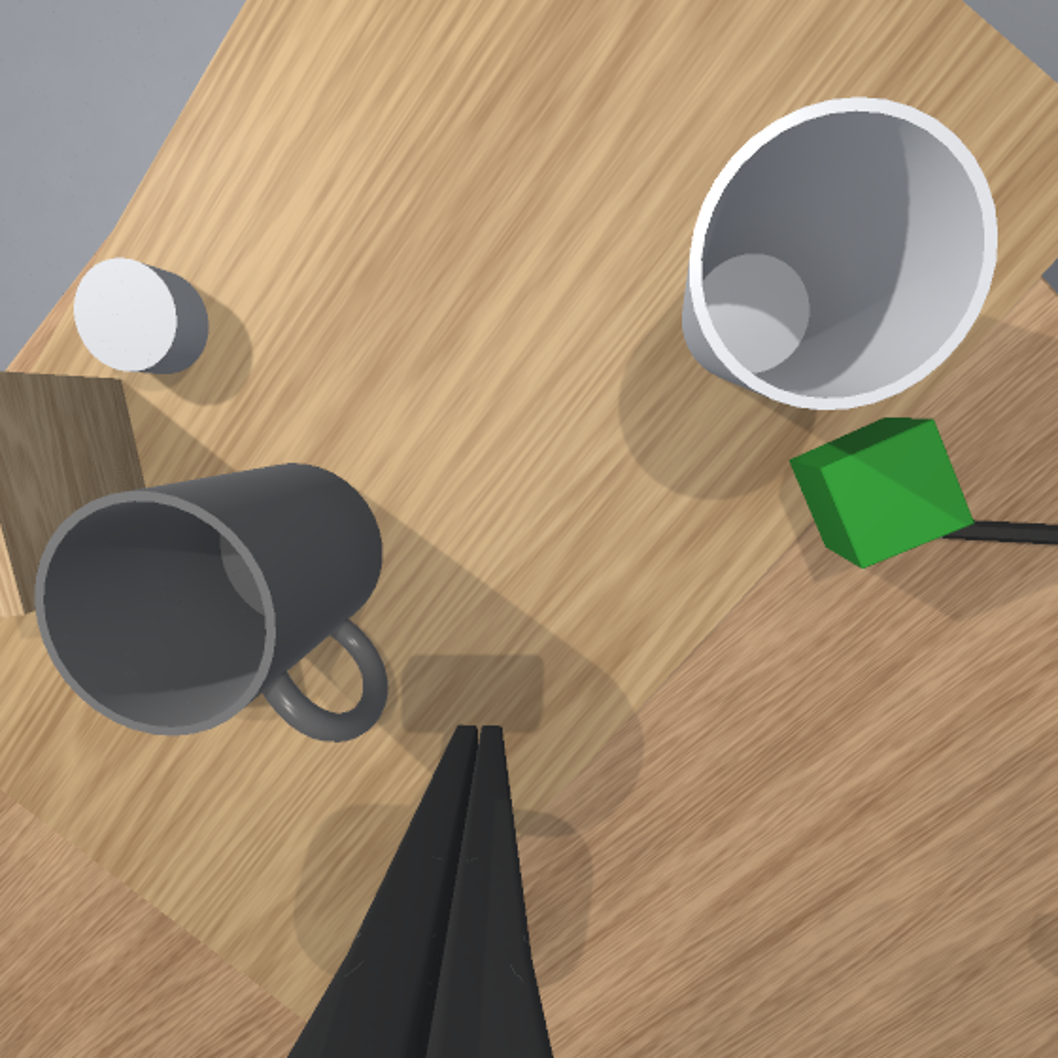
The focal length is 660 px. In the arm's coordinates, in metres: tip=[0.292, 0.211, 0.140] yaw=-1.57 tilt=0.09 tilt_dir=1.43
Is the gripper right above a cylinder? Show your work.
Cylinder: at (140, 318)
Going straight down, the gripper lands at: (539, 578)
Offset right in the image: about -0.162 m
Offset up in the image: about 0.106 m
Image right, in the arm's axes = (cos(yaw), sin(yaw)) = (cos(-1.57), sin(-1.57)) = (0.001, -1.000)
Image up, in the arm's axes = (-sin(yaw), cos(yaw)) = (1.000, 0.001)
Move = offset right * image right + offset up * image up = -0.162 * (0.001, -1.000) + 0.106 * (1.000, 0.001) = (0.106, 0.162) m
New position = tip + move = (0.292, 0.211) + (0.106, 0.162) = (0.398, 0.373) m
Length of the move = sqrt(0.106^2 + 0.162^2) = 0.194 m
Lined up (within 0.02 m)? 0.194 >= 0.02, so no
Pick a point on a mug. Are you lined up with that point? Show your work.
Mug: at (195, 603)
Going straight down, the gripper lands at: (539, 578)
Offset right in the image: about -0.141 m
Offset up in the image: about -0.009 m
Image right, in the arm's axes = (cos(yaw), sin(yaw)) = (cos(-1.57), sin(-1.57)) = (0.001, -1.000)
Image up, in the arm's axes = (-sin(yaw), cos(yaw)) = (1.000, 0.001)
Move = offset right * image right + offset up * image up = -0.141 * (0.001, -1.000) + (-0.009) * (1.000, 0.001) = (-0.009, 0.141) m
New position = tip + move = (0.292, 0.211) + (-0.009, 0.141) = (0.283, 0.352) m
Length of the move = sqrt((-0.009)^2 + 0.141^2) = 0.141 m
Lined up (within 0.02 m)? 0.141 >= 0.02, so no
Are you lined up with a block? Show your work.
Block: at (55, 465)
Going straight down, the gripper lands at: (539, 578)
Offset right in the image: about -0.184 m
Offset up in the image: about 0.048 m
Image right, in the arm's axes = (cos(yaw), sin(yaw)) = (cos(-1.57), sin(-1.57)) = (0.001, -1.000)
Image up, in the arm's axes = (-sin(yaw), cos(yaw)) = (1.000, 0.001)
Move = offset right * image right + offset up * image up = -0.184 * (0.001, -1.000) + 0.048 * (1.000, 0.001) = (0.048, 0.184) m
New position = tip + move = (0.292, 0.211) + (0.048, 0.184) = (0.340, 0.395) m
Length of the move = sqrt(0.048^2 + 0.184^2) = 0.190 m
Lined up (within 0.02 m)? 0.190 >= 0.02, so no
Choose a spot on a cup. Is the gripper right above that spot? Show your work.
Cup: at (839, 255)
Going straight down, the gripper lands at: (539, 578)
Offset right in the image: about 0.102 m
Offset up in the image: about 0.128 m
Image right, in the arm's axes = (cos(yaw), sin(yaw)) = (cos(-1.57), sin(-1.57)) = (0.001, -1.000)
Image up, in the arm's axes = (-sin(yaw), cos(yaw)) = (1.000, 0.001)
Move = offset right * image right + offset up * image up = 0.102 * (0.001, -1.000) + 0.128 * (1.000, 0.001) = (0.128, -0.102) m
New position = tip + move = (0.292, 0.211) + (0.128, -0.102) = (0.420, 0.109) m
Length of the move = sqrt(0.128^2 + (-0.102)^2) = 0.164 m
Lined up (within 0.02 m)? 0.164 >= 0.02, so no
